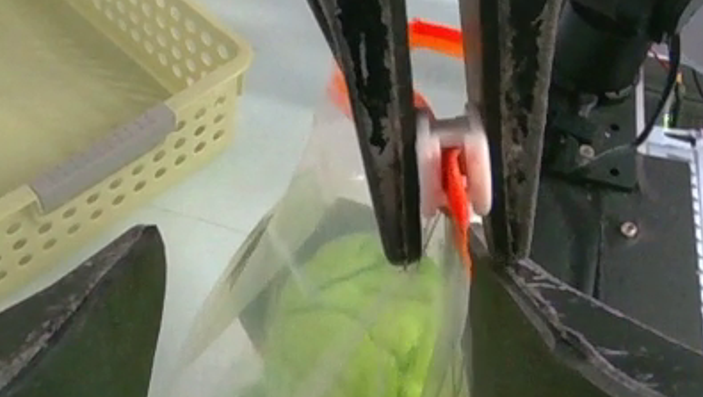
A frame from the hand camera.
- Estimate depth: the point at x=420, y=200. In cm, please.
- 10.7 centimeters
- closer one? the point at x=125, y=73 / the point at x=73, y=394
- the point at x=73, y=394
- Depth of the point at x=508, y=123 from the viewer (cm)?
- 10.0 centimeters
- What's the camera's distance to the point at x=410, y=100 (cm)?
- 10.0 centimeters
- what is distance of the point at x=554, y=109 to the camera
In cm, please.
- 50.9 centimeters
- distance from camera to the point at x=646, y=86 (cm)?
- 54.0 centimeters
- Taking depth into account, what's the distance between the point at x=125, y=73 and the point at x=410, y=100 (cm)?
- 44.4 centimeters
